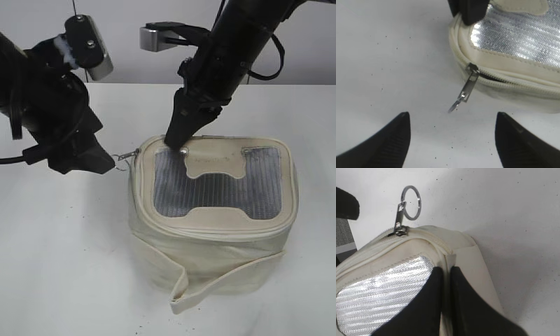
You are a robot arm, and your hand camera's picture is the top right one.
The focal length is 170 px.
Operator: In the gripper frame, what is the left/right and up/down move toward the zipper at (511, 81)? (in centimeters) Answer in a sentence.
Robot: Slide 4.5 cm to the right and 2.4 cm up.
Operator: Suppose you drive the end effector forward by 5 cm. Would you still come up short of the zipper at (511, 81)? (Y/N)
Robot: N
